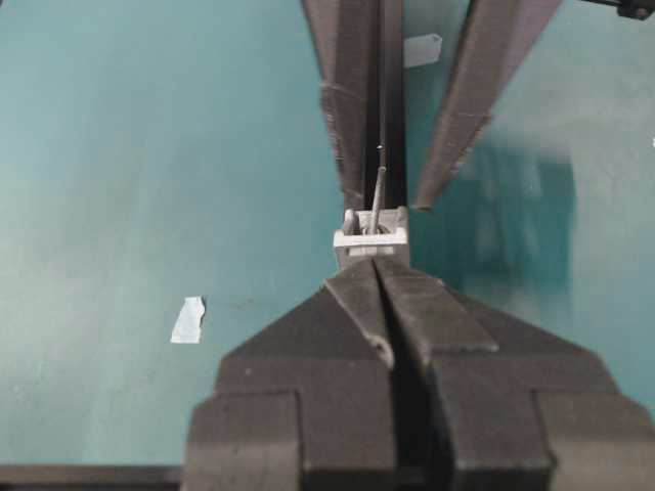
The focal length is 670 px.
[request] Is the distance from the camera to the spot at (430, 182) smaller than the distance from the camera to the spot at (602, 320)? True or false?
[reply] true
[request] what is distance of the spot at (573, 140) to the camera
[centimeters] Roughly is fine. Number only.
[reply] 26
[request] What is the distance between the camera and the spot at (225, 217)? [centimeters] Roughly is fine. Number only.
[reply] 26
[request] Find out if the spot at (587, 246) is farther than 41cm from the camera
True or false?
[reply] false
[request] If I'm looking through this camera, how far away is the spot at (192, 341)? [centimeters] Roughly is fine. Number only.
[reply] 23
